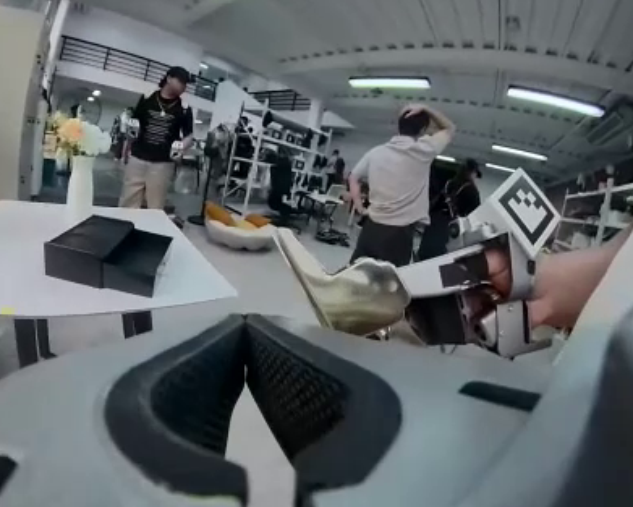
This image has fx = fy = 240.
Question: The surface at (141, 321) or the surface at (329, 29): which one is farther away from the camera?
Answer: surface at (329, 29)

Question: Tell me the distance from the camera to the surface at (15, 229). Measure in meters. Round it. Digits only.
Answer: 0.4

Question: how far away is the surface at (131, 180) from the camera in this shot
Measure in meters. Round it. Digits only.
Answer: 1.7

Question: Need to know if the surface at (290, 190) is further from the camera than the surface at (33, 135). (yes/no)
Answer: Yes.

Question: How far off is the surface at (94, 46) from whoever took this picture? Measure in meters. Round it. Digits only.
Answer: 3.2

